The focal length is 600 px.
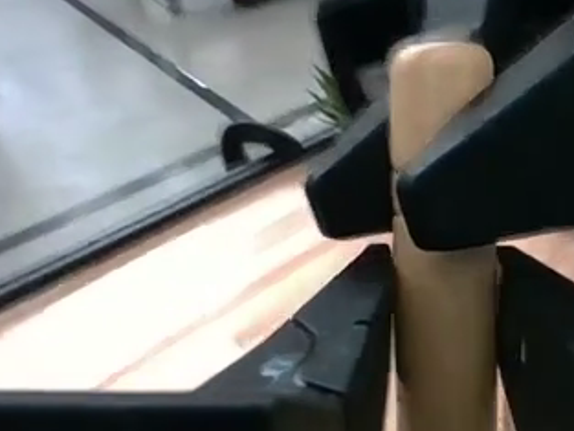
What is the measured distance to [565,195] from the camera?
0.260ft

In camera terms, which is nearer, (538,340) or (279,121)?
(538,340)

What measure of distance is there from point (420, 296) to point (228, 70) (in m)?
2.898

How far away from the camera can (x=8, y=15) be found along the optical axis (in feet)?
11.705

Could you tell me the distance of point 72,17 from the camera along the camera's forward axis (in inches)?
138.00

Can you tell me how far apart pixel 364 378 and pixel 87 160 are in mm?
2426

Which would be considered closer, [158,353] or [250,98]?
[158,353]

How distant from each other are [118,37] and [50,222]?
59.84 inches

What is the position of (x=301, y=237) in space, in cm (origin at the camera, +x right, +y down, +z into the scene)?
(1.7, 2.2, 61.7)

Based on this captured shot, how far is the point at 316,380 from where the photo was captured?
6.2 centimetres

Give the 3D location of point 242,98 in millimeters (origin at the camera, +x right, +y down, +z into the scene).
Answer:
(-185, -520, 2667)

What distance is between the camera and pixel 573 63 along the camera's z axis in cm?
7.4

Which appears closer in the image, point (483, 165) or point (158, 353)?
point (483, 165)

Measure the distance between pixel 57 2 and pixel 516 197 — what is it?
13.328 feet

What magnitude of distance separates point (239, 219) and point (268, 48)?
254.5 cm

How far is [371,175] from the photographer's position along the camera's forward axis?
0.108 m

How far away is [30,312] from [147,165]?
176.8 centimetres

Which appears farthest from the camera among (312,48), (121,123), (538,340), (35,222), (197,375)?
(312,48)

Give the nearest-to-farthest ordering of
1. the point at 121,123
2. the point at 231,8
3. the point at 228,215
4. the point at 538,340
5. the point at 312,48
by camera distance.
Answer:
the point at 538,340
the point at 228,215
the point at 121,123
the point at 312,48
the point at 231,8

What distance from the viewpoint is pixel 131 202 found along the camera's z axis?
214.3 centimetres

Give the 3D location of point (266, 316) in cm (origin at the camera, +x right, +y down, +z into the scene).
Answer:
(-1.5, 8.9, 54.1)

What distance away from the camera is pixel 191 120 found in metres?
2.540

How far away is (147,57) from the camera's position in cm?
305.6
